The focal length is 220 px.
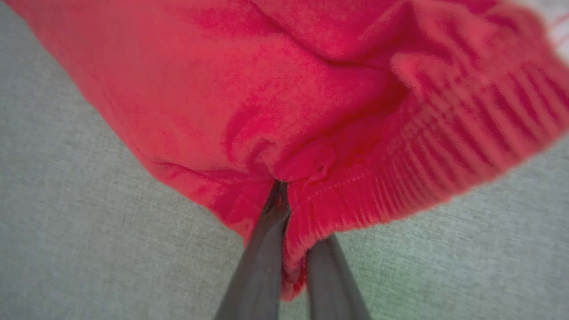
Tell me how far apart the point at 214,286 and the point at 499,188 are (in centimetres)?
13.4

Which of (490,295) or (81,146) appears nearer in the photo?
(490,295)

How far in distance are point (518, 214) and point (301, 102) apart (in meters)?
0.104

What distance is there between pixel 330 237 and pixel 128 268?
10.3 cm

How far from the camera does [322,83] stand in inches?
3.45

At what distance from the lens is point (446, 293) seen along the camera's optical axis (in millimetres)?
91

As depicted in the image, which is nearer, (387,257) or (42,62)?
(387,257)

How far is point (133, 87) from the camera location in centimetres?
10.5

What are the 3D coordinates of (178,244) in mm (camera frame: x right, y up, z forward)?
(-50, -40, 104)

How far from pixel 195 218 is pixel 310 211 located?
5.9cm

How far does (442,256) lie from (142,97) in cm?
15.3

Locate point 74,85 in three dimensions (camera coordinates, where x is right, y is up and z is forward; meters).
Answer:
(-0.117, 0.041, 0.118)

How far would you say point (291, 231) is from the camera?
0.075 m

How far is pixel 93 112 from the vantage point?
115 millimetres

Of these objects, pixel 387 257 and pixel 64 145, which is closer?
pixel 387 257

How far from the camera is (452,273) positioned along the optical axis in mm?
91

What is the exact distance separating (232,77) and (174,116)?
0.033m

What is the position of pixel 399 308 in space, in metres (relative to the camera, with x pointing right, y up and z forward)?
(0.049, -0.064, 0.093)

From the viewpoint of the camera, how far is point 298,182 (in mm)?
88

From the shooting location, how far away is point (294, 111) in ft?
0.293

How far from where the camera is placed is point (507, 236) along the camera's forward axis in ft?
0.294
